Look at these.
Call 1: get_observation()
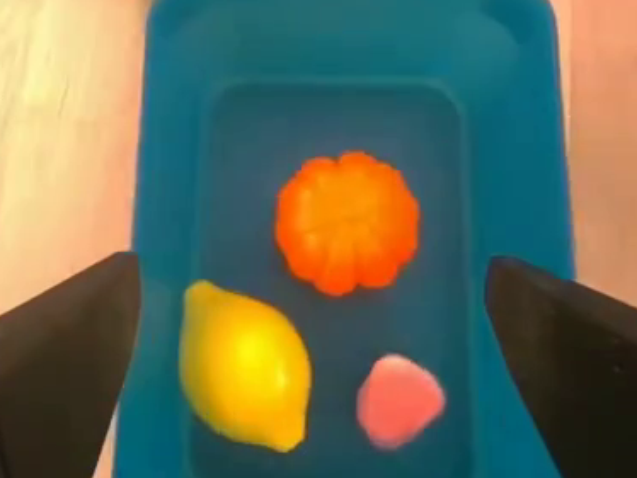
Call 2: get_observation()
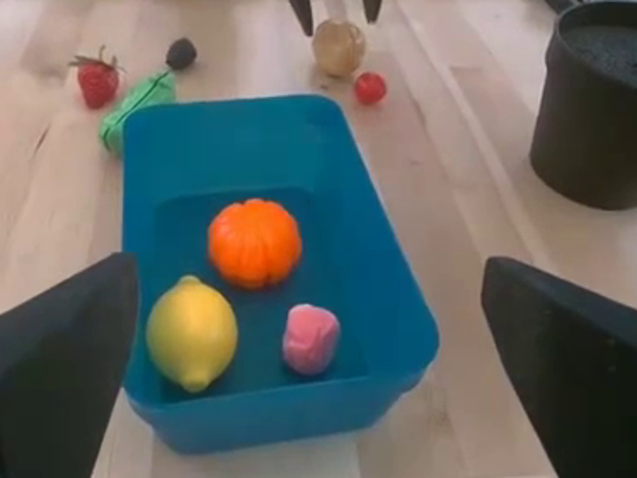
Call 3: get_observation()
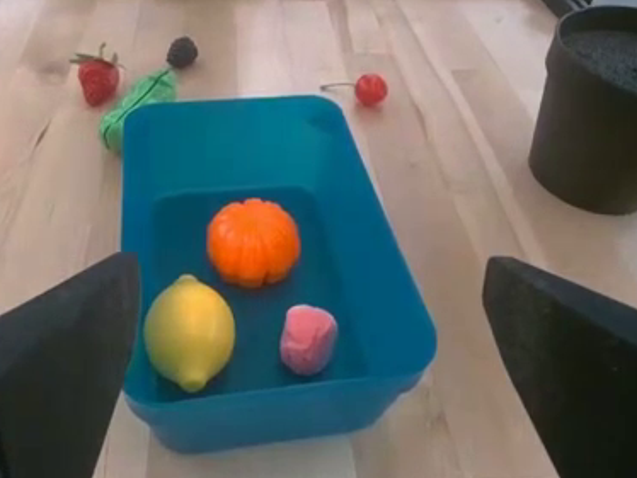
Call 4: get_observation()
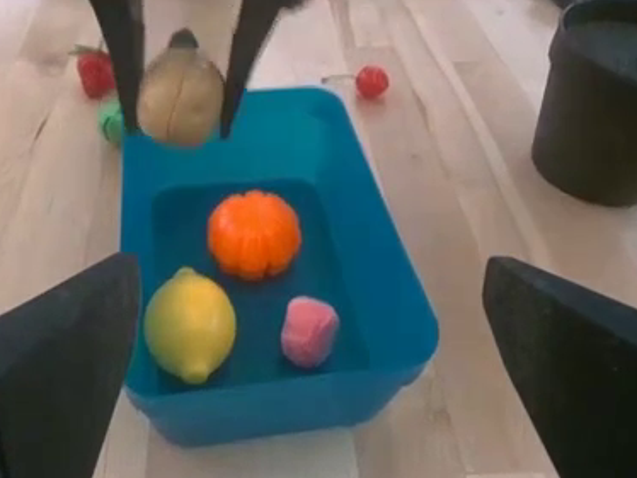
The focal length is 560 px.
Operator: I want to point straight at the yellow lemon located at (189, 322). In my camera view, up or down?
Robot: down
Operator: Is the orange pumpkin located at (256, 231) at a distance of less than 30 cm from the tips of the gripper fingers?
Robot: Yes
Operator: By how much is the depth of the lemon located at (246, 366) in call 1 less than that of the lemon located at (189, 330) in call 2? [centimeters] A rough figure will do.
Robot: 7
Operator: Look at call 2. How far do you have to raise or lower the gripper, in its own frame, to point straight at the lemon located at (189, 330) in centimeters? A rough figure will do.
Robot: down: 9
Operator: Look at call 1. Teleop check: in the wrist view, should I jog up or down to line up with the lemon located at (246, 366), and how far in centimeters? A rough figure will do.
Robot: down: 6
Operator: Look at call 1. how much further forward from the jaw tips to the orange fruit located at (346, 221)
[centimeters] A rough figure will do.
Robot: 8
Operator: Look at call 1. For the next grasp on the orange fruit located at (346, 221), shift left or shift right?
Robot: right
